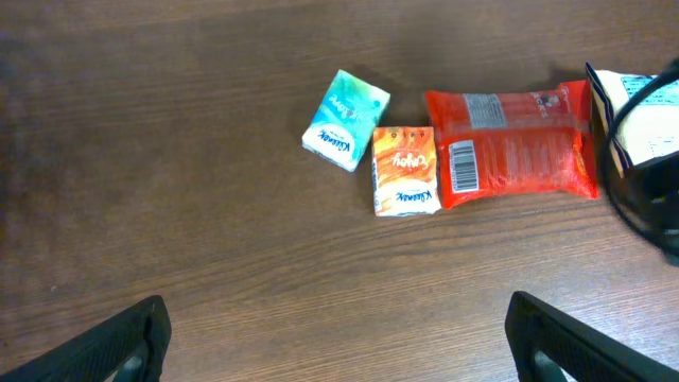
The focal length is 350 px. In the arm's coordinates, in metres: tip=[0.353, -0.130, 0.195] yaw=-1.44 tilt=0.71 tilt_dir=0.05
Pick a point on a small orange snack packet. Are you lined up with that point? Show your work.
Small orange snack packet: pixel (404, 149)
Going straight down, the gripper lands at: (322, 290)
Offset right in the image ~ 0.067 m
Offset up in the image ~ 0.118 m
Image right, in the arm's axes = (cos(yaw), sin(yaw)) = (cos(-1.44), sin(-1.44)) = (0.130, -0.991)
Image up, in the arm's axes = (-sin(yaw), cos(yaw)) = (0.991, 0.130)
Move = offset right * image right + offset up * image up = 0.067 * (0.130, -0.991) + 0.118 * (0.991, 0.130) = (0.126, -0.051) m
Goal = tip + move = (0.353, -0.130) + (0.126, -0.051) = (0.479, -0.181) m
Length of the move = sqrt(0.126**2 + (-0.051)**2) = 0.136 m
Lined up (within 0.02 m)? 0.136 >= 0.02, so no
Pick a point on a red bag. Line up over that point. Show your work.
Red bag: pixel (515, 149)
Going straight down, the gripper lands at: (322, 290)
Offset right in the image ~ 0.162 m
Offset up in the image ~ 0.119 m
Image right, in the arm's axes = (cos(yaw), sin(yaw)) = (cos(-1.44), sin(-1.44)) = (0.130, -0.991)
Image up, in the arm's axes = (-sin(yaw), cos(yaw)) = (0.991, 0.130)
Move = offset right * image right + offset up * image up = 0.162 * (0.130, -0.991) + 0.119 * (0.991, 0.130) = (0.139, -0.145) m
Goal = tip + move = (0.353, -0.130) + (0.139, -0.145) = (0.492, -0.275) m
Length of the move = sqrt(0.139**2 + (-0.145)**2) = 0.201 m
Lined up to begin with (within 0.02 m)? 0.201 >= 0.02, so no
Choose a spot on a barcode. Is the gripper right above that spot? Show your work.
Barcode: pixel (463, 155)
Going straight down, the gripper lands at: (322, 290)
Offset right in the image ~ 0.117 m
Offset up in the image ~ 0.113 m
Image right, in the arm's axes = (cos(yaw), sin(yaw)) = (cos(-1.44), sin(-1.44)) = (0.130, -0.991)
Image up, in the arm's axes = (-sin(yaw), cos(yaw)) = (0.991, 0.130)
Move = offset right * image right + offset up * image up = 0.117 * (0.130, -0.991) + 0.113 * (0.991, 0.130) = (0.127, -0.101) m
Goal = tip + move = (0.353, -0.130) + (0.127, -0.101) = (0.480, -0.231) m
Length of the move = sqrt(0.127**2 + (-0.101)**2) = 0.162 m
Lined up (within 0.02 m)? 0.162 >= 0.02, so no
